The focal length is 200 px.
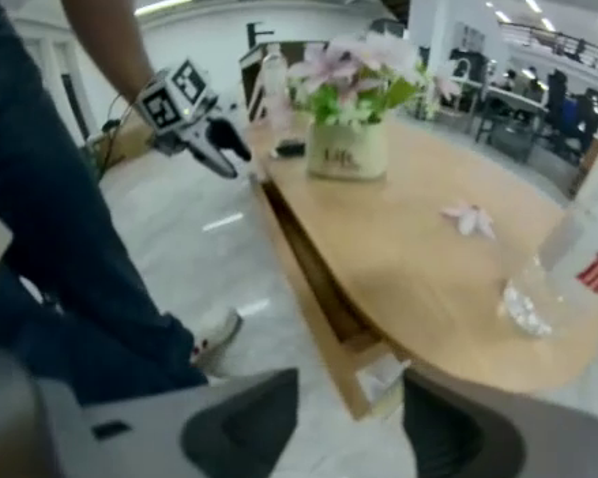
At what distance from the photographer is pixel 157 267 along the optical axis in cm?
92.2

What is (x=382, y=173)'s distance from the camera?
11.35 inches

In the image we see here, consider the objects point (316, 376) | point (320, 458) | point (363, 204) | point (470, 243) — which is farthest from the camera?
point (316, 376)

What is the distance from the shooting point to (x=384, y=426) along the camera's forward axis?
13.51 inches

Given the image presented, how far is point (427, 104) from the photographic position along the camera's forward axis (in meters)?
2.836

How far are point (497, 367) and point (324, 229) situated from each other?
0.648 ft

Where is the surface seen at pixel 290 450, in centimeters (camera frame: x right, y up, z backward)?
(-4.9, -50.0, -34.6)

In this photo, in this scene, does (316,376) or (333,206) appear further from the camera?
(316,376)

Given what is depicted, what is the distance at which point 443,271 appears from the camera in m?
0.147

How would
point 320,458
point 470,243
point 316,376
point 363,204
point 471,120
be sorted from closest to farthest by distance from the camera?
point 470,243 → point 363,204 → point 320,458 → point 316,376 → point 471,120

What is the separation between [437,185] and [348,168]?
5.34 inches

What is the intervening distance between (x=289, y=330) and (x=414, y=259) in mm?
527

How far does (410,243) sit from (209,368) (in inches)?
25.78

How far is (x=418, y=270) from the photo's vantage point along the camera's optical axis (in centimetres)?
15.4

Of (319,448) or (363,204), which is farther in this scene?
(319,448)

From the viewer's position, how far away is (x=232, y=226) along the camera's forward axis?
3.455 ft

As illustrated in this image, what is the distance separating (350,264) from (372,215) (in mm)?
75

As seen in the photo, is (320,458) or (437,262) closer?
(437,262)

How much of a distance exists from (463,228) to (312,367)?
1.668 ft

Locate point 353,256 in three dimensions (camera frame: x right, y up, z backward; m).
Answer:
(0.049, -0.016, -0.180)

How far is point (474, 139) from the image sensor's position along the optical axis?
86.09 inches

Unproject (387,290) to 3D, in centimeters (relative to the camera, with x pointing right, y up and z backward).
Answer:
(7.0, -4.0, -14.7)

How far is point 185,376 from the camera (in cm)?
41.8
